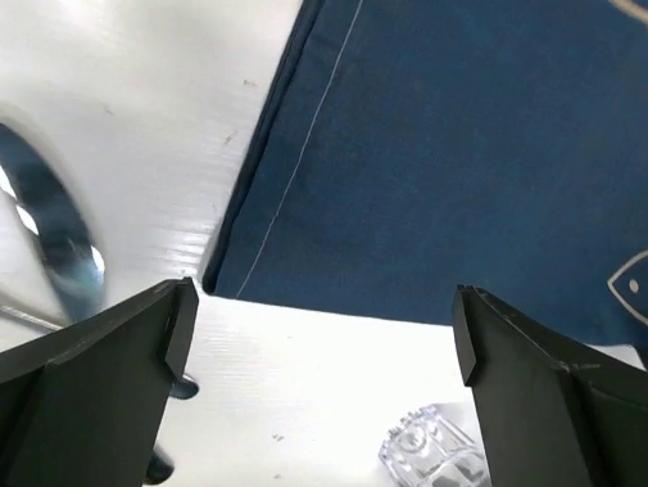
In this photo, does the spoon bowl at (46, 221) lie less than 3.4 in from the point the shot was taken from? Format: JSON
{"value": false}

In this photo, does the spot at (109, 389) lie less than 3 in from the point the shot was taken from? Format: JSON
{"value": false}

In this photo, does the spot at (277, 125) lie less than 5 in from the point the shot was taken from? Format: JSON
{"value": false}

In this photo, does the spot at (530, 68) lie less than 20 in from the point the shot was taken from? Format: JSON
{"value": true}

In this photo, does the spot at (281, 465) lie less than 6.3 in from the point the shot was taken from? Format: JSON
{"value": false}

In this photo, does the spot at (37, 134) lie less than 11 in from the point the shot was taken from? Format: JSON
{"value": true}

